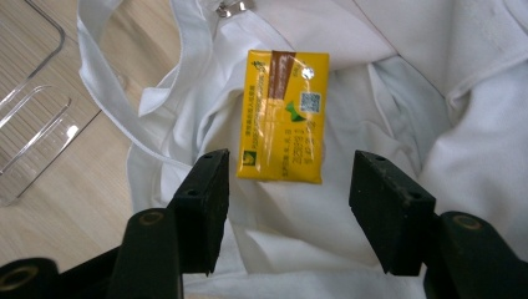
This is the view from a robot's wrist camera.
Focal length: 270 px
the yellow carton at [283, 115] camera range (inches):
5
the white bag at [399, 81] distance from lens (inches):
9
